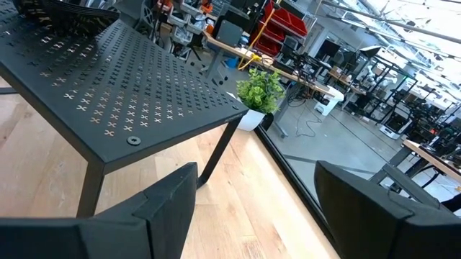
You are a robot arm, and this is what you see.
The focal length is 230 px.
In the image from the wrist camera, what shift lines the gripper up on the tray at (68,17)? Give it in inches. 7.2 inches left, 3.2 inches up
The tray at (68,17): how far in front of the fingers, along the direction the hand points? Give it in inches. 6.7 inches
